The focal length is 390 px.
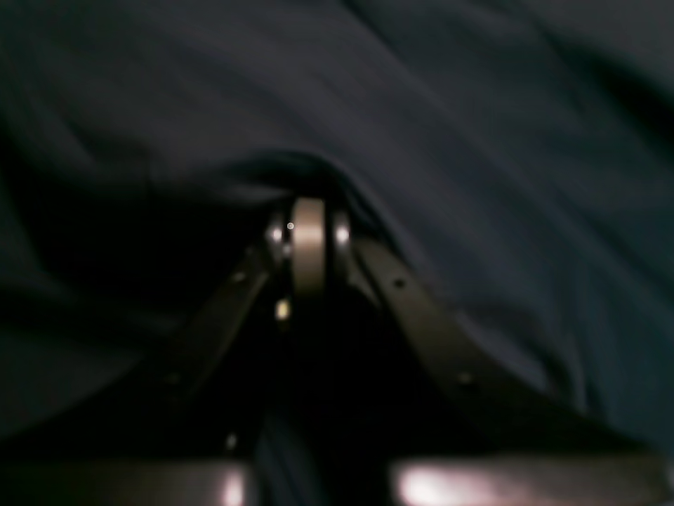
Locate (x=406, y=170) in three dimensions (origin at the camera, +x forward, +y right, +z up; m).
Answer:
(0.158, 0.028, 0.034)

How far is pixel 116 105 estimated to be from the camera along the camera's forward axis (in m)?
0.125

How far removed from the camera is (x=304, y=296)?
97 mm

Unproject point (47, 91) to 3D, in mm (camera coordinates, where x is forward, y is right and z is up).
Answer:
(122, -95, 53)

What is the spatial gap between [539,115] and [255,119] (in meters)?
0.138

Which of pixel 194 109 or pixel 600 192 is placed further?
pixel 600 192

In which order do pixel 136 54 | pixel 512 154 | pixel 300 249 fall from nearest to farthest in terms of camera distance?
1. pixel 300 249
2. pixel 136 54
3. pixel 512 154

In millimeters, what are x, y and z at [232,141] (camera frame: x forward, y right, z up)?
(127, -35, 37)

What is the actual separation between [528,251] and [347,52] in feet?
0.374

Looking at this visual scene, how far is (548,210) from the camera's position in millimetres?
175

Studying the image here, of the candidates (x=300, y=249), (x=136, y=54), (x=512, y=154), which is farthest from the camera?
(x=512, y=154)

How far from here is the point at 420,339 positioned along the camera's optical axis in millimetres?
67

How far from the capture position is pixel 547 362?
0.520 ft

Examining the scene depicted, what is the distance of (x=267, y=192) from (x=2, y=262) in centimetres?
7.7

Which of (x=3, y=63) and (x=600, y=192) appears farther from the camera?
(x=600, y=192)

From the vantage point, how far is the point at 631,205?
0.627 ft

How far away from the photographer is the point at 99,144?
116 mm

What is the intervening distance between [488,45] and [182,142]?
0.494 feet

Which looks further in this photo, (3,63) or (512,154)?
(512,154)

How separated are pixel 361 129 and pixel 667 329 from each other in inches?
6.66

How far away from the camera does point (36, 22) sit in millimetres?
126

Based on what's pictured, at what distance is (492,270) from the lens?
160mm

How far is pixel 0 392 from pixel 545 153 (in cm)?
22.6
